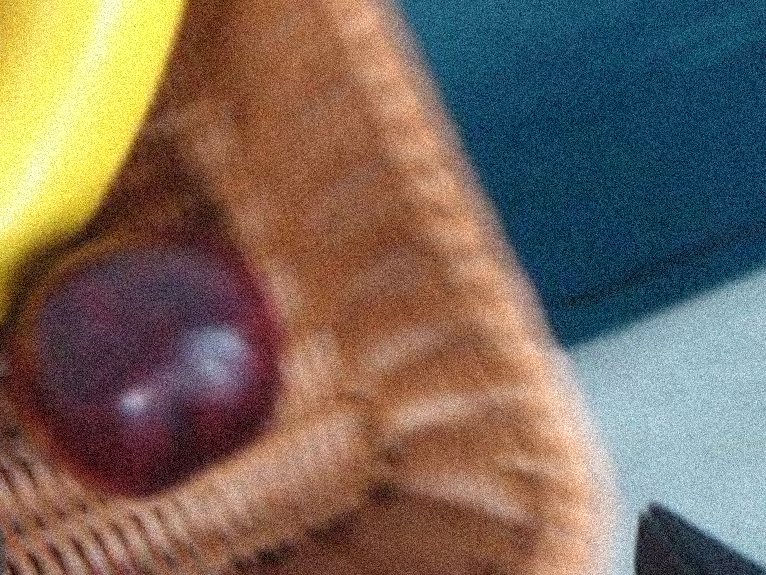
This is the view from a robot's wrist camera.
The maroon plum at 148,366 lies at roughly 8.4 inches from the camera.
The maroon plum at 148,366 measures 2.3 inches across.
